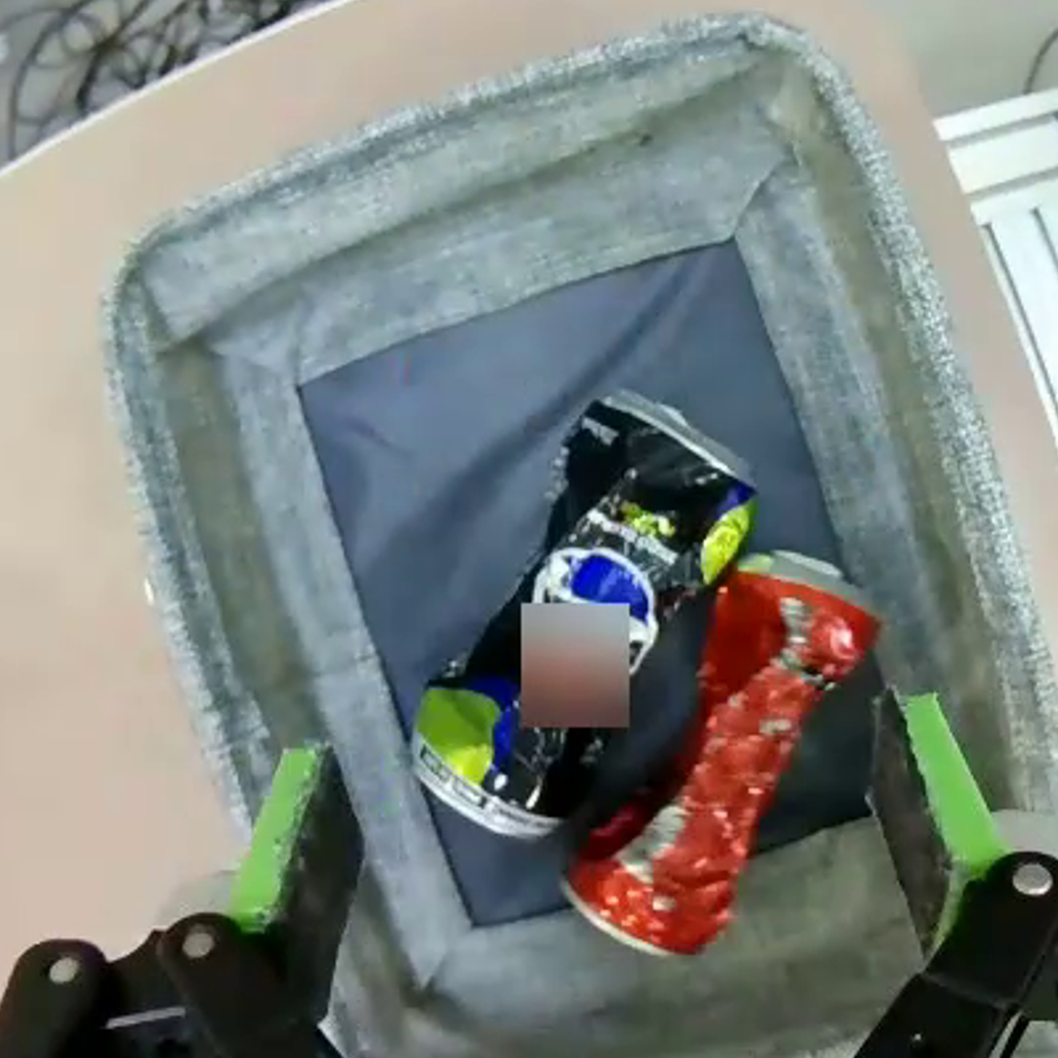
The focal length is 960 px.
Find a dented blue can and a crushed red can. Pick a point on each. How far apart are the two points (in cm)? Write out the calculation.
Dented blue can: pixel (596, 622), depth ≈ 27.2 cm
Crushed red can: pixel (741, 747), depth ≈ 26.6 cm
Gap across the image ≈ 5.5 cm
Depth gap = 27.2 - 26.6 = 0.6 cm
Distance = sqrt(gap across the image^2 + depth gap^2) = sqrt(5.5^2 + 0.6^2) = 5.5 cm
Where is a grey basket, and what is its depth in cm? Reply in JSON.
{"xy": [202, 509], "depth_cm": 27.9}
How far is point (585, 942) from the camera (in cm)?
30.6
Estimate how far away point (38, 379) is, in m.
0.346
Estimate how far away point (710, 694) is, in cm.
27.5
